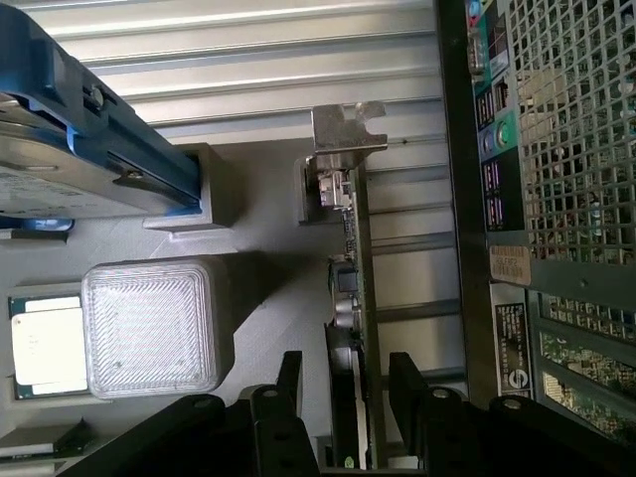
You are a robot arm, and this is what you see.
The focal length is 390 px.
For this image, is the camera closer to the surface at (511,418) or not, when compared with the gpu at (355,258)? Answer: Yes
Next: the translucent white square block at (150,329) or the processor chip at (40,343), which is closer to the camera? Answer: That's the translucent white square block.
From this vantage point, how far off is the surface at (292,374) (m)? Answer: Estimated at 0.124 m.
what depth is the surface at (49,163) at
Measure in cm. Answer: I'd estimate 10.7 cm.
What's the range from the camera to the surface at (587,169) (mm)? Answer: About 129 mm from the camera.
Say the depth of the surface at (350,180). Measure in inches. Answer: I'd estimate 5.6 in.
